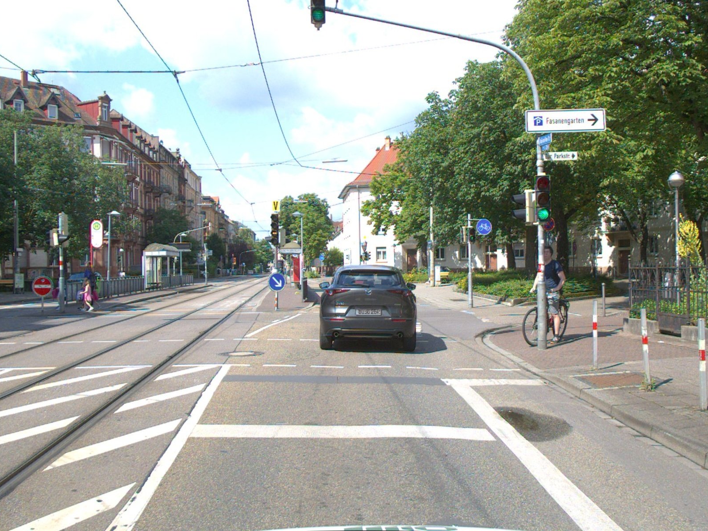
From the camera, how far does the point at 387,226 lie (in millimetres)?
75552

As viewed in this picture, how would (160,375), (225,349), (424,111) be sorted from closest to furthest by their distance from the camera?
(160,375), (225,349), (424,111)

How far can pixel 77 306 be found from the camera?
94.8 feet

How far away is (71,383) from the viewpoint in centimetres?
942

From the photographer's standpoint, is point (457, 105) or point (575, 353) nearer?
point (575, 353)

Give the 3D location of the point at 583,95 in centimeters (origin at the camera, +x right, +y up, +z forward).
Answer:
(644, 454, 1993)

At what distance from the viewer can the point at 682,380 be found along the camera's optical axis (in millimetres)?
8734

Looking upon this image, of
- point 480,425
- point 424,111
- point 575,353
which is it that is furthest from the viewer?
point 424,111

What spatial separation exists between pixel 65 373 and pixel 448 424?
611 cm

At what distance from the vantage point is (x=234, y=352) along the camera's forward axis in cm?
1263

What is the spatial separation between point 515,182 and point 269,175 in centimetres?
1485

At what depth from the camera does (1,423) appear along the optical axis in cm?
700

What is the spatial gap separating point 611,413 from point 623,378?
167 cm

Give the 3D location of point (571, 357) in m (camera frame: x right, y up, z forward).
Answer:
(3.55, -1.44, 11.63)

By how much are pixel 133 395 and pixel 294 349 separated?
4.72m

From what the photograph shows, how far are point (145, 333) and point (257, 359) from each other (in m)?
6.11

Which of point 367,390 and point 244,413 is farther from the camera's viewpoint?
point 367,390

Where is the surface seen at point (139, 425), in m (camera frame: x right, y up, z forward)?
(-2.04, -1.45, 6.81)

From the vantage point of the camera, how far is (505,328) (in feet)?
57.1

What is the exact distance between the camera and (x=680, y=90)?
814 inches

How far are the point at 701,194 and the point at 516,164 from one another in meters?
21.6

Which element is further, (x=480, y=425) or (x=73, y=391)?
(x=73, y=391)

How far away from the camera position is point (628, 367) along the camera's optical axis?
393 inches
